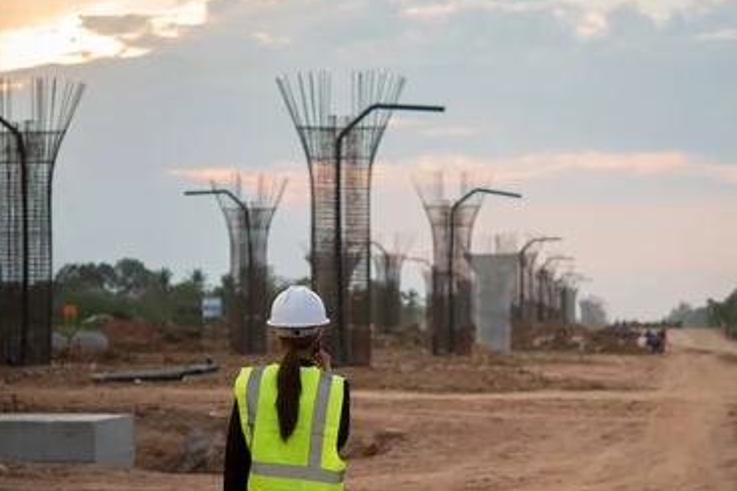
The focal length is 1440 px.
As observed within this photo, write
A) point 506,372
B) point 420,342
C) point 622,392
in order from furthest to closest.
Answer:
point 420,342 → point 506,372 → point 622,392

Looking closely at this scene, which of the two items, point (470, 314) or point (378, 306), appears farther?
point (378, 306)

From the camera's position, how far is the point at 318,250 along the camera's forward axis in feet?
92.3

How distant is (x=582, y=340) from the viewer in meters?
62.2

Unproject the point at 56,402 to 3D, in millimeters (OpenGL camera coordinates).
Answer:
(-4209, -2122, -19624)

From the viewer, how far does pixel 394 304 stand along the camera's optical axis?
203 ft

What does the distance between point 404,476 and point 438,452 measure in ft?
6.99

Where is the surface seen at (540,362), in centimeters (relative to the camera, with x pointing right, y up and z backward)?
(536, -364, -4477)

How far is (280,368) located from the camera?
474cm

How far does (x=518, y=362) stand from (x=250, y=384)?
37.7 m

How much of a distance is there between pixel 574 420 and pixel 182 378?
1012 cm

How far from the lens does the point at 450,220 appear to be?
4091 centimetres

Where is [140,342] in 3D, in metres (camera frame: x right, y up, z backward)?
(-7.42, -3.17, -47.33)

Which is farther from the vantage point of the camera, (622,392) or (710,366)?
(710,366)

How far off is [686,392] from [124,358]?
15.7m

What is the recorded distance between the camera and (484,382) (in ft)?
92.8

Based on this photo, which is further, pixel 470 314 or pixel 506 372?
pixel 470 314

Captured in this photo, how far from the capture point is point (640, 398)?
23.9 metres

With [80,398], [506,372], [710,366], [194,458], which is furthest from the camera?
[710,366]

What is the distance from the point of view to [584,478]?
43.8 ft

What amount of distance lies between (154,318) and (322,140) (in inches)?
1883

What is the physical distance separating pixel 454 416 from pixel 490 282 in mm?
31723

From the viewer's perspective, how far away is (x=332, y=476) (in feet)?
15.5
